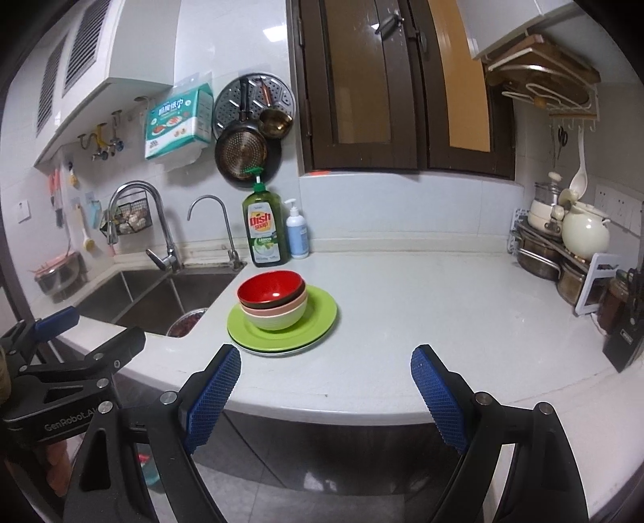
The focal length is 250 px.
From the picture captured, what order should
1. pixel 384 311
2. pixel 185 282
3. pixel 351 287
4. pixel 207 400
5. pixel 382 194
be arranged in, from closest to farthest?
pixel 207 400, pixel 384 311, pixel 351 287, pixel 382 194, pixel 185 282

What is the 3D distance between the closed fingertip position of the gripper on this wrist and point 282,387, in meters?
0.26

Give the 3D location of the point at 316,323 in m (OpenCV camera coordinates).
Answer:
(-0.018, 0.085, 0.455)

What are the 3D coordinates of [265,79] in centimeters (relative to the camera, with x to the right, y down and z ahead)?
(-18.4, -59.8, 56.0)

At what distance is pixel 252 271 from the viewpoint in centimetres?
72.3

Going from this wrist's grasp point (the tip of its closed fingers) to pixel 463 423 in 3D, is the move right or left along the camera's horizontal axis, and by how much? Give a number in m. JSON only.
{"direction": "right", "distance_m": 0.044}

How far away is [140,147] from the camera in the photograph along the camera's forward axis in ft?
2.28

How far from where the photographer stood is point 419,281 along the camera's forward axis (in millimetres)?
595

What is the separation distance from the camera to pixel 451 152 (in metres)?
0.66

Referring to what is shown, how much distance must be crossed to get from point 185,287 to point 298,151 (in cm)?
62.4

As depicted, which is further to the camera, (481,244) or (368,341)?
(481,244)

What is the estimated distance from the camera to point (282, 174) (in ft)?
2.35

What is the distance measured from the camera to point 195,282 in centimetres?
79.8

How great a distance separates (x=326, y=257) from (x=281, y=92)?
0.54 metres

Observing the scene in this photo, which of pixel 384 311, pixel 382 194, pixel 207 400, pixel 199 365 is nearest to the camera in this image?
pixel 207 400

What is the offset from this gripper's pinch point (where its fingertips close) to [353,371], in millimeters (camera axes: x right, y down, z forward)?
(42, 111, 237)

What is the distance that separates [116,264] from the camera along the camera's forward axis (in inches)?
37.37

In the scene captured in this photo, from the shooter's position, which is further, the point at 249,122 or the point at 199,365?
the point at 249,122

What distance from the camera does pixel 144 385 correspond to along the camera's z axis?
366mm

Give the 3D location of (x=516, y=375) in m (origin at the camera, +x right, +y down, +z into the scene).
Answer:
(0.314, 0.162, 0.294)

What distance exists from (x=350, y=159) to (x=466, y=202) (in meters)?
0.39

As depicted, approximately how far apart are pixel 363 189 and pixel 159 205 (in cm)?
69.3

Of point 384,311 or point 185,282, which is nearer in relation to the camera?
point 384,311

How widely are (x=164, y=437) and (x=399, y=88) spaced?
78.4 cm

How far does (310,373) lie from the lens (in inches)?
14.57

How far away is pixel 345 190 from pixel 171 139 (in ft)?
1.89

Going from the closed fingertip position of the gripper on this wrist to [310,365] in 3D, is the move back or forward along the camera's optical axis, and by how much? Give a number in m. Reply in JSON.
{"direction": "forward", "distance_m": 0.255}
